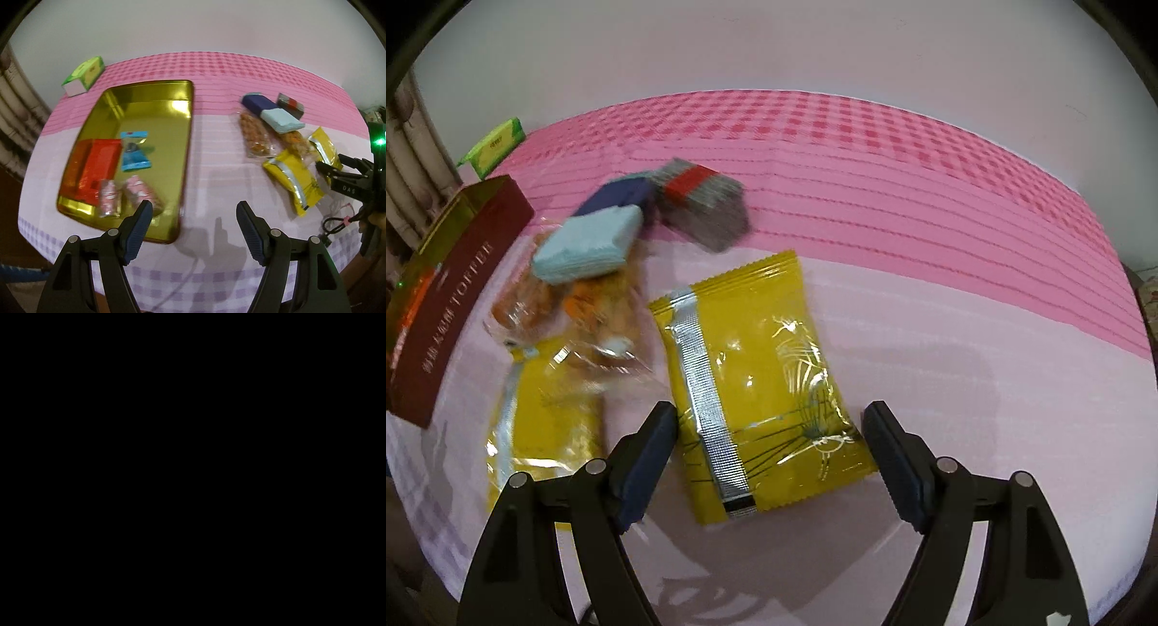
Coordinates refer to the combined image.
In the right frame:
> What's the depth to the yellow packet located at <758, 375>?
10.9 centimetres.
> The grey pack located at <703, 206> — depth?
13.4 centimetres.
> Would you mind estimating how wide the yellow packet located at <758, 375> is?
5.9 centimetres.
